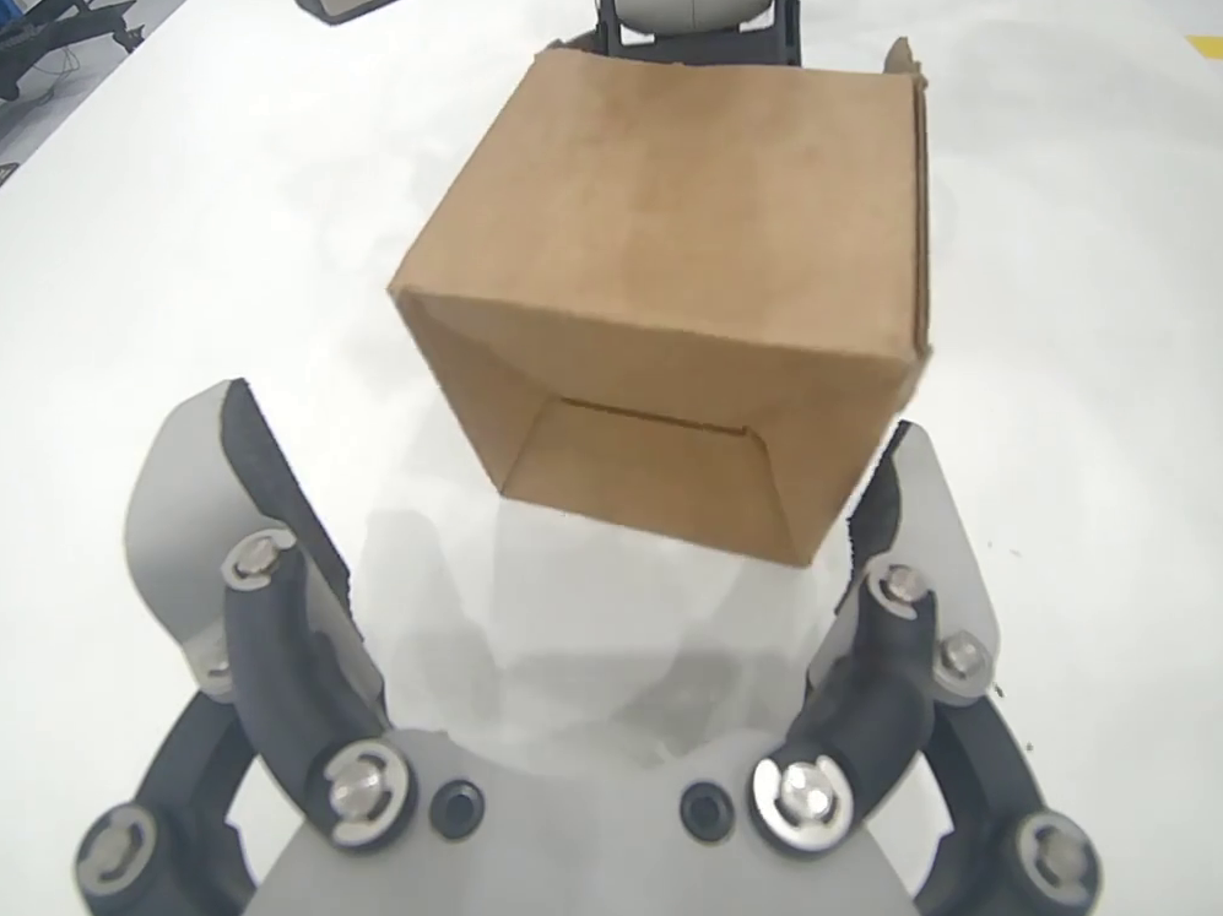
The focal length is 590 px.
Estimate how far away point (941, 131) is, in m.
0.233
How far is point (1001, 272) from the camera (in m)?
0.188
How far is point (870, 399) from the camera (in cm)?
8.7
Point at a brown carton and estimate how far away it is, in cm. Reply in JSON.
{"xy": [672, 254], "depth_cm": 9.8}
